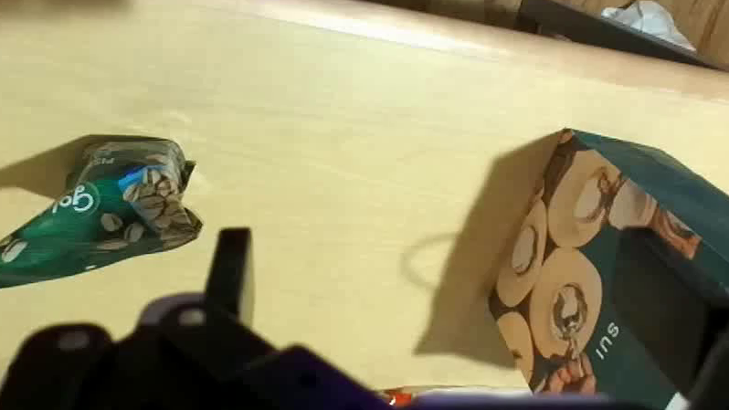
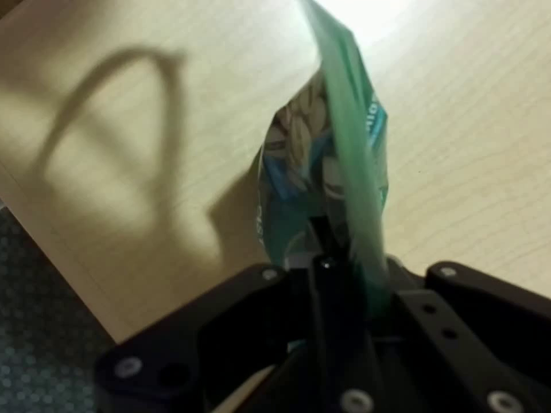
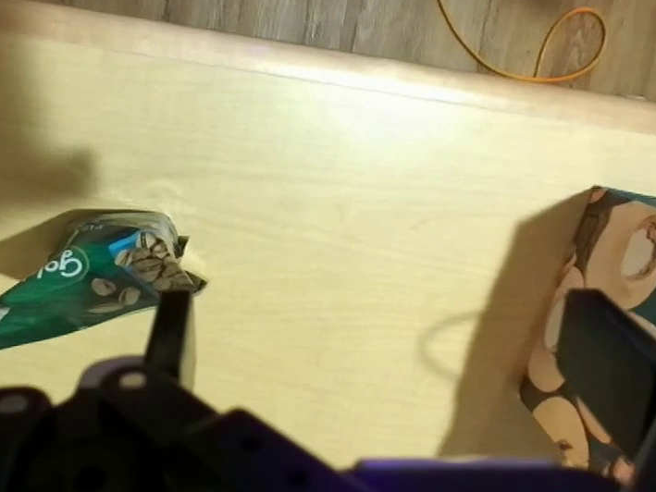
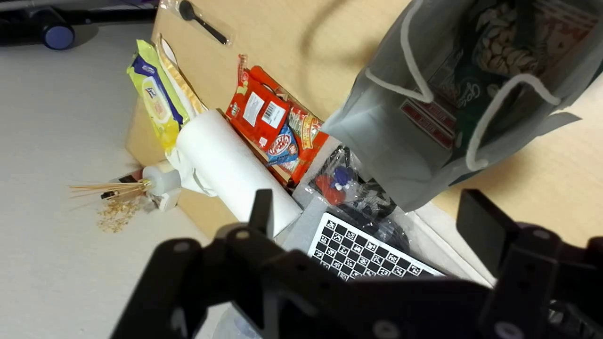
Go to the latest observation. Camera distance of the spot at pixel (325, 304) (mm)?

From the look of it, the spot at pixel (325, 304) is 78 millimetres from the camera.

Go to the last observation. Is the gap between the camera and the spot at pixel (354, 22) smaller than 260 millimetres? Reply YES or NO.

NO

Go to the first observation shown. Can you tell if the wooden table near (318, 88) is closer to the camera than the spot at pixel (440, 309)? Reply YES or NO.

YES

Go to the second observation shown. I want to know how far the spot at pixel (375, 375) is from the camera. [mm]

Along the camera's viewing axis, the spot at pixel (375, 375) is 76 millimetres out.

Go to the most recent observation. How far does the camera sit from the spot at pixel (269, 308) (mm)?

The camera is separated from the spot at pixel (269, 308) by 98 millimetres.

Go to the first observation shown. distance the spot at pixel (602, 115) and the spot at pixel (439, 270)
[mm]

Measured in 3D, the distance from the spot at pixel (602, 115) to the spot at pixel (439, 270) is 220 millimetres.

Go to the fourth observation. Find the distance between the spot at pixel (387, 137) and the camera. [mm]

The spot at pixel (387, 137) sits 397 millimetres from the camera.

